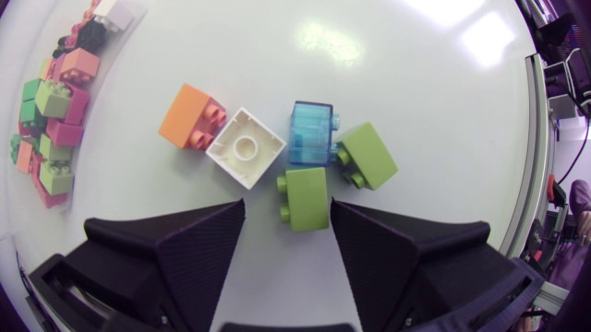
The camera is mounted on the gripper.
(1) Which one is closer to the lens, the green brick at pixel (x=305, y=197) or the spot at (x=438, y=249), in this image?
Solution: The nearer one is the spot at (x=438, y=249).
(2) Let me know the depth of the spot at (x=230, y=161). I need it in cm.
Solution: Maybe 11.1 cm.
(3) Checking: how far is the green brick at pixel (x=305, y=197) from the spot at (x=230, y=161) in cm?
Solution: About 4.4 cm apart.
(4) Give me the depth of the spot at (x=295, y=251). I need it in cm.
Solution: 12.9 cm, roughly.
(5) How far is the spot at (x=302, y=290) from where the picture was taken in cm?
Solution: It's about 12.9 cm away.
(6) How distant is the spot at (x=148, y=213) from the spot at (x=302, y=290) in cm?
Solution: Looks like 12.8 cm.
